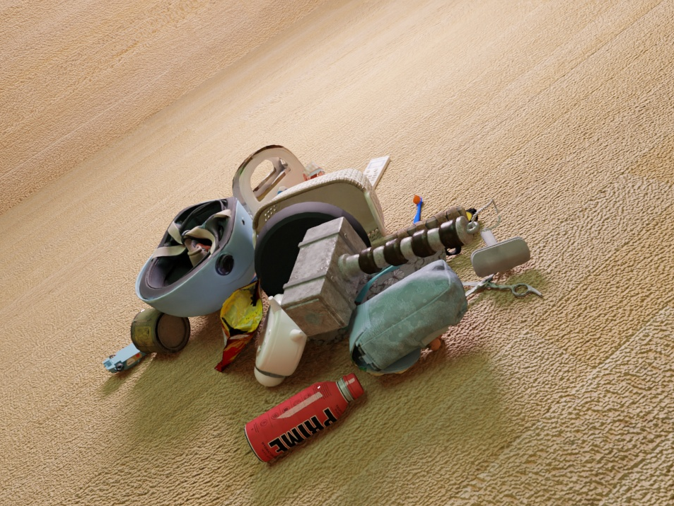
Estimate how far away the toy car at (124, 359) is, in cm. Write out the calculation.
Opposite edges: (106, 369), (139, 350)
True size parallel to the image plane ≈ 7.7 cm
Apparent size = √((139 - 106)² + (369 - 350)²) = 38 px
Focal length ≈ 650 px
Distance from the camera = focal length · true size / apparent size = 650 · 7.7 / 38 = 131.7 cm
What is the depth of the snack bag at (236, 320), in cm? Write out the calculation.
Opposite edges: (256, 280), (217, 371)
True size parallel to the image plane ≈ 16.9 cm
Apparent size = √((256 - 217)² + (371 - 280)²) = 99 px
Distance from the camera = focal length · true size / apparent size = 650 · 16.9 / 99 = 111.0 cm
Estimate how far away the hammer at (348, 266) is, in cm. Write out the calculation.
Opposite edges: (296, 325), (464, 214)
True size parallel to the image plane ≈ 28.8 cm
Apparent size = √((464 - 296)² + (325 - 214)²) = 201 px
Distance from the camera = focal length · true size / apparent size = 650 · 28.8 / 201 = 93.1 cm
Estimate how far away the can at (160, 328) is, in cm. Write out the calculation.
Opposite edges: (130, 330), (190, 330)
True size parallel to the image plane ≈ 11.8 cm
Apparent size = 190 - 130 = 60 px
Distance from the camera = focal length · true size / apparent size = 650 · 11.8 / 60 = 127.8 cm
